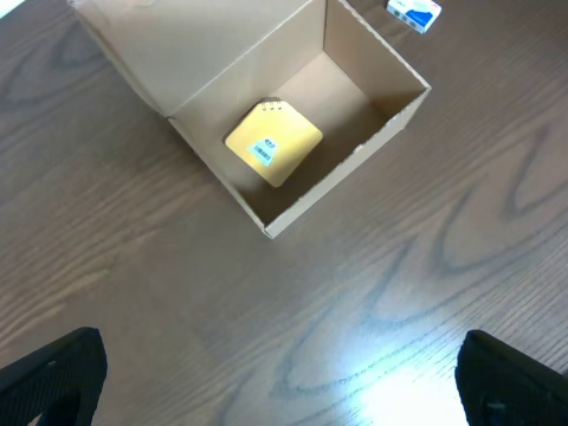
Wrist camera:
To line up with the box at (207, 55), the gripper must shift left.
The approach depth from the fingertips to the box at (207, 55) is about 12.1 inches.
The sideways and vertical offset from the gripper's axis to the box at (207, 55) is 2.5 inches to the left and 1.9 inches up.
